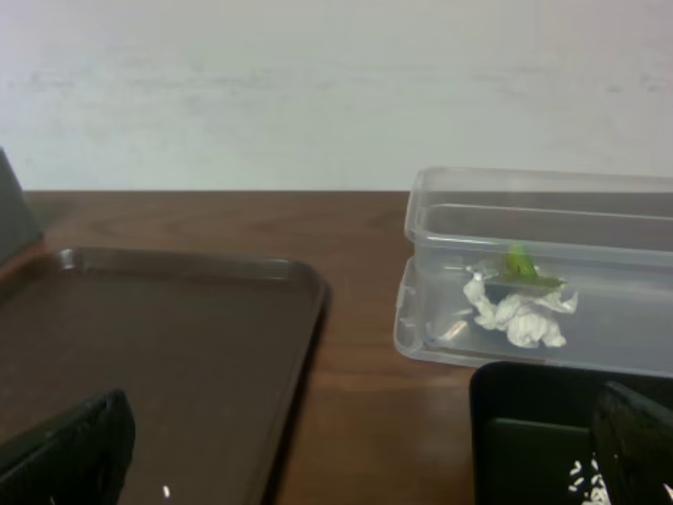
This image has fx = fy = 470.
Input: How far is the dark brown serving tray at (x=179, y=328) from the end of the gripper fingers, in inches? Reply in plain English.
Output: The gap is 12.3 inches.
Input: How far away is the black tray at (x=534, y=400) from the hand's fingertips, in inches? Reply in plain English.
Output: I estimate 9.0 inches.
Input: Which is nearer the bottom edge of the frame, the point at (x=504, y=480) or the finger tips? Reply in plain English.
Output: The point at (x=504, y=480) is closer to the bottom edge than the finger tips.
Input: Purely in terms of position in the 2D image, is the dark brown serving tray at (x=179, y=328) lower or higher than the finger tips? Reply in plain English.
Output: In the 2D image, the dark brown serving tray at (x=179, y=328) appears higher than the finger tips.
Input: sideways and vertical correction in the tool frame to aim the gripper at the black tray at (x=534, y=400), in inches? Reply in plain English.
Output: It's 4.4 inches right and 5.0 inches down.
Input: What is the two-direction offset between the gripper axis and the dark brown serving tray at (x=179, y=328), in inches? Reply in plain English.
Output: You'd move 5.5 inches left and 5.4 inches down.
